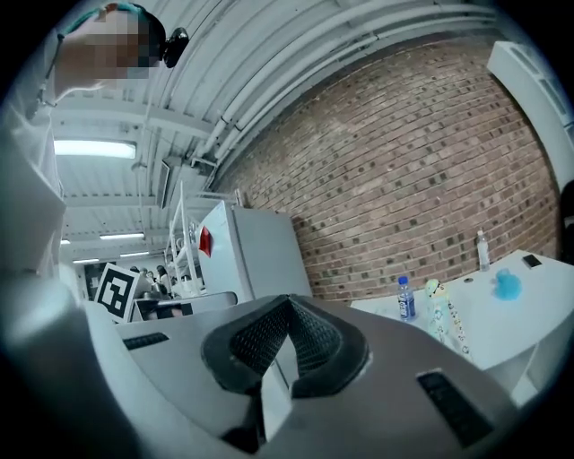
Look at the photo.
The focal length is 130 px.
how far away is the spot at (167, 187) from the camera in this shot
Around 1681 mm
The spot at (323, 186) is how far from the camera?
Around 930 mm
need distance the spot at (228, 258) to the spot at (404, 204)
Around 983 mm
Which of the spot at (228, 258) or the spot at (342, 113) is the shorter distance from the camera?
The spot at (228, 258)
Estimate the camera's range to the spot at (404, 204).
Around 633 mm
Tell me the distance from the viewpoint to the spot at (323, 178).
Around 925 mm
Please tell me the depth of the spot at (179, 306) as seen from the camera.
Around 120 mm
